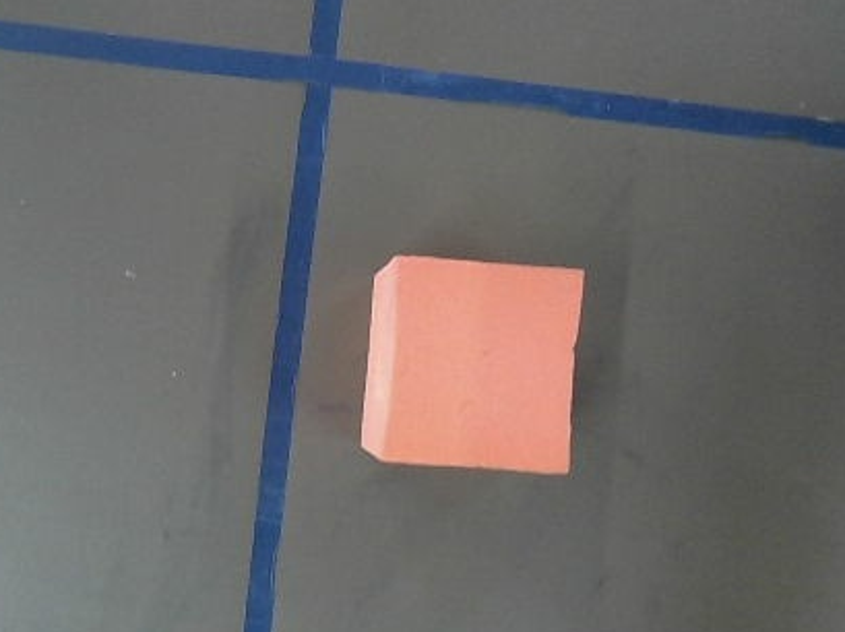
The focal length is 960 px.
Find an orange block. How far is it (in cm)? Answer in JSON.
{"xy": [474, 339], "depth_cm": 29.0}
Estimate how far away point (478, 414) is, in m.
0.291
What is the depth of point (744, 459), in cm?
35.4
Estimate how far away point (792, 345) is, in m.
0.353
